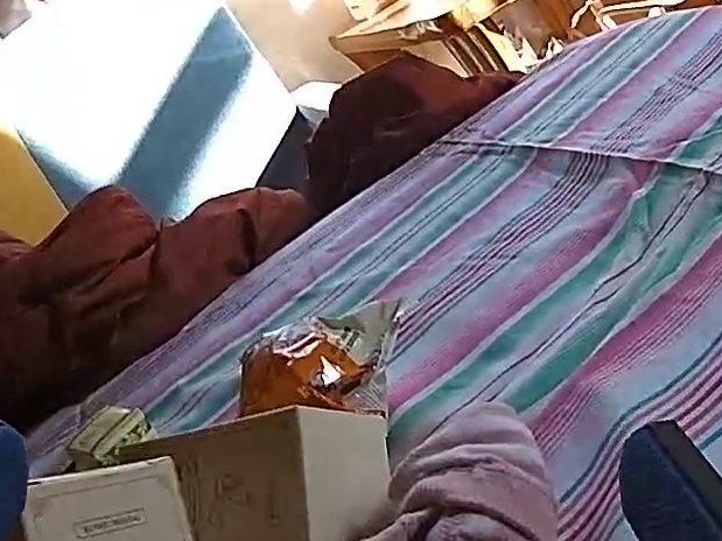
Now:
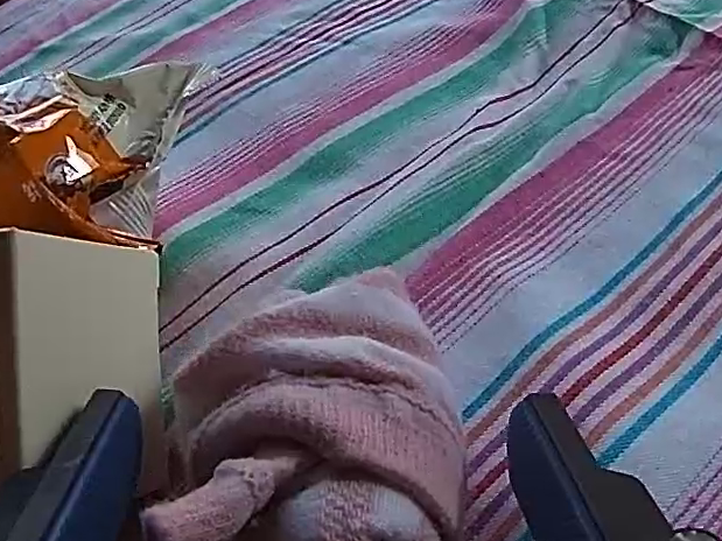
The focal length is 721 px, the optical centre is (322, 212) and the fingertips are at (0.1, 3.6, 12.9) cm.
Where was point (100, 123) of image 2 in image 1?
[343, 346]
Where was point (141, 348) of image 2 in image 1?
[377, 472]
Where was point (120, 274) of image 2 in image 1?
[364, 427]
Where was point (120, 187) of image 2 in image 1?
[360, 383]
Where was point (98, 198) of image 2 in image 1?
[346, 392]
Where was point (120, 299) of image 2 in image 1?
[364, 441]
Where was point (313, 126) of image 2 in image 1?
[490, 323]
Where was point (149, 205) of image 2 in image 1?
[381, 393]
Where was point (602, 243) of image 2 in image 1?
[668, 360]
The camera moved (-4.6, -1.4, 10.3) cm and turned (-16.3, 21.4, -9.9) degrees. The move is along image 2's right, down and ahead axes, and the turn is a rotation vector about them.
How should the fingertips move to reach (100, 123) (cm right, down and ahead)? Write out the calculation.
In image 1: (343, 346)
Lens distortion: too large to triangulate
Depth by eye ≈ 17.9 cm
Right of the camera ≈ -5.7 cm
Down from the camera ≈ -2.3 cm
From the fingertips = (right, down, depth) - fingertips = (-5.7, -2.3, 17.9) - (0.1, 3.6, 12.9) = (-5.8, -5.9, 5.0) cm
Between the fingers? no
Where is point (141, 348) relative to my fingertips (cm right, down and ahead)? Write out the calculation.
In image 1: (377, 472)
Lens distortion: too large to triangulate
Depth by eye ≈ 14.1 cm
Right of the camera ≈ -3.7 cm
Down from the camera ≈ 2.7 cm
From the fingertips = (right, down, depth) - fingertips = (-3.7, 2.7, 14.1) - (0.1, 3.6, 12.9) = (-3.8, -0.9, 1.2) cm
Between the fingers? maybe
